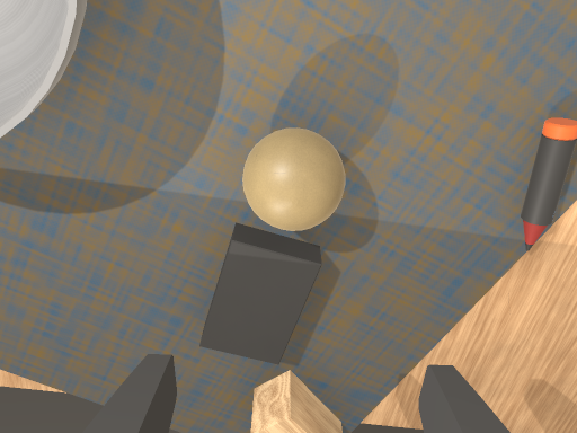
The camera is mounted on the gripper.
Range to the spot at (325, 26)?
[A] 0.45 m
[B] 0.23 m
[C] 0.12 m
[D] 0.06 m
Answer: [B] 0.23 m
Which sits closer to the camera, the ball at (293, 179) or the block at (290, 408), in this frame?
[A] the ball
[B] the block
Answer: [A] the ball
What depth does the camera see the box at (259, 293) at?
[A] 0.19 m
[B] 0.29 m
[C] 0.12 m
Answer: [B] 0.29 m
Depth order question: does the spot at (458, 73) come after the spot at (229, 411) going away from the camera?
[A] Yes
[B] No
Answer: [B] No
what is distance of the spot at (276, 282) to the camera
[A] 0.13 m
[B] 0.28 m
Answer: [B] 0.28 m
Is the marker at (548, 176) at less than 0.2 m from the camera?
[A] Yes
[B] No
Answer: [B] No
